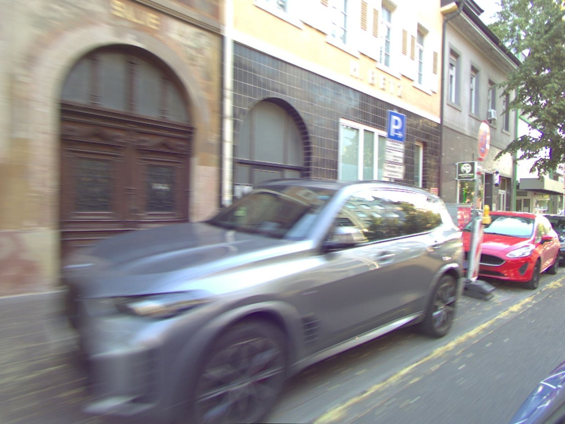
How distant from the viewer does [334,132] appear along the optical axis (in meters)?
9.22

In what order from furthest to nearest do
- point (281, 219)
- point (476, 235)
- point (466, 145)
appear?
point (466, 145)
point (476, 235)
point (281, 219)

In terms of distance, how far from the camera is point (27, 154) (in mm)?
4733

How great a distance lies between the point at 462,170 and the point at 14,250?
49.6ft

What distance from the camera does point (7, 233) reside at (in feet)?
15.1

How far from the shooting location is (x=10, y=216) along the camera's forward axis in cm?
462

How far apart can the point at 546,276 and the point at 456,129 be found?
8.01 meters

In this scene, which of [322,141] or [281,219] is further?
[322,141]

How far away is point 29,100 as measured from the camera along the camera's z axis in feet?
15.5

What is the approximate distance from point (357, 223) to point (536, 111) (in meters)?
14.3

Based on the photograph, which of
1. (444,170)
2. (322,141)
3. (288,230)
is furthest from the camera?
(444,170)

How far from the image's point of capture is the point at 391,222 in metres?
3.62

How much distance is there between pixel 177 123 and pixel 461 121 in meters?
13.1

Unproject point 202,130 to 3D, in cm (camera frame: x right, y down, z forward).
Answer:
(-153, -150, 661)

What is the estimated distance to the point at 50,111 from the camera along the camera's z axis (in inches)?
192

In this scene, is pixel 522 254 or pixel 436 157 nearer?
pixel 522 254

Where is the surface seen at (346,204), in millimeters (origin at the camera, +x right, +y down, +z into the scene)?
(550, -59, 3055)

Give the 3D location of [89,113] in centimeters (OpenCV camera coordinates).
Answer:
(-303, -149, 539)

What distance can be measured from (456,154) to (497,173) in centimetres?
502

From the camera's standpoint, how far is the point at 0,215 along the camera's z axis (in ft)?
14.9

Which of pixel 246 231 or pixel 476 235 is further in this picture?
pixel 476 235

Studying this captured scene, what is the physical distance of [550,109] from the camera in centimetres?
1287

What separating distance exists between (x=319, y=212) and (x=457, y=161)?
13.7 metres
